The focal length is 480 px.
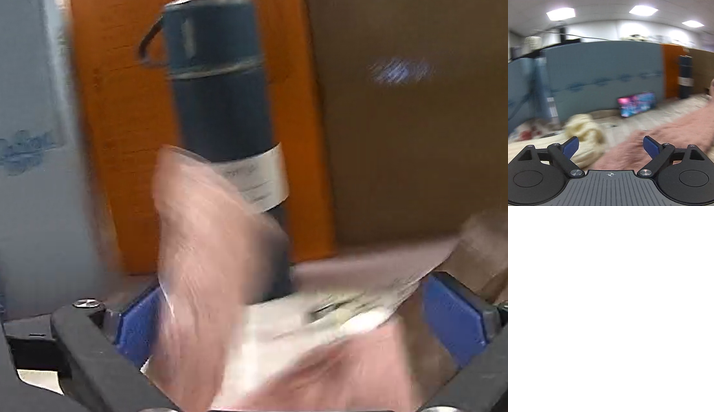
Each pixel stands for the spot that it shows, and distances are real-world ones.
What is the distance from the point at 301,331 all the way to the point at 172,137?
18.9 centimetres

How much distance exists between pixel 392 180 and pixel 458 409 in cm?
34.5

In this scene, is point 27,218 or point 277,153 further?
point 27,218

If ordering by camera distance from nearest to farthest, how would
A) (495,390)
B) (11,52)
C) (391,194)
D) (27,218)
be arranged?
(495,390)
(11,52)
(27,218)
(391,194)

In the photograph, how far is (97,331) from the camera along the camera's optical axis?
84mm

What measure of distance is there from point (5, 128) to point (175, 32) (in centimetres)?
15.6

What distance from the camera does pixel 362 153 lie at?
383mm

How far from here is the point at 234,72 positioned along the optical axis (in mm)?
286

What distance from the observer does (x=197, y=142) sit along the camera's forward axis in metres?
0.308

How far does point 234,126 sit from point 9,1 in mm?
198

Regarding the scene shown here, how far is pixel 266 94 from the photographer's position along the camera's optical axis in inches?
11.92

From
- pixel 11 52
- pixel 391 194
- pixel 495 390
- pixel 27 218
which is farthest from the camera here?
pixel 391 194

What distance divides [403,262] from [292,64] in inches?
6.99

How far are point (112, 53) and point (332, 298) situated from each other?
0.257 meters

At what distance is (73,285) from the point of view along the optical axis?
1.231 feet

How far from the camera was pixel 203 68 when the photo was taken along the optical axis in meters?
0.285

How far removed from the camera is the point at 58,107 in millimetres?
337

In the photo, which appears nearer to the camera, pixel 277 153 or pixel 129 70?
pixel 277 153

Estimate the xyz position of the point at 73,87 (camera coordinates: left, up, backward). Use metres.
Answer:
(0.146, 0.093, -0.362)

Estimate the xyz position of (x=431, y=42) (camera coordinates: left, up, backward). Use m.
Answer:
(-0.138, 0.127, -0.345)

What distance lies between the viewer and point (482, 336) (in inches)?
3.52

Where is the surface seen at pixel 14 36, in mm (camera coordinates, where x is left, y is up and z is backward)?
(180, 121, -311)

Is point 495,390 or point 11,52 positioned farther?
point 11,52
